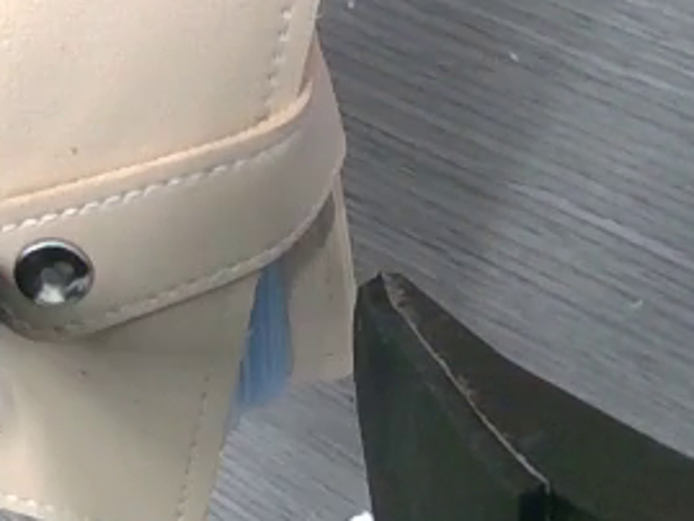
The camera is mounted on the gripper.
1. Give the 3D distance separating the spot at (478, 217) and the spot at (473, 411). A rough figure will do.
18 cm
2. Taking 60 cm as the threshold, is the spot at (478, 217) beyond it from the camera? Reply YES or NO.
NO
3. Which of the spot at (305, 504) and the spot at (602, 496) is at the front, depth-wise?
the spot at (602, 496)
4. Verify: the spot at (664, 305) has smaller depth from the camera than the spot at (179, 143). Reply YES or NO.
NO
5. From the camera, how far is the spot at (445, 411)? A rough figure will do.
10 cm
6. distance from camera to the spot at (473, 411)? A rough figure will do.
10 cm
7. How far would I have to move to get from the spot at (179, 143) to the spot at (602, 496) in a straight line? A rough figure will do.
7 cm
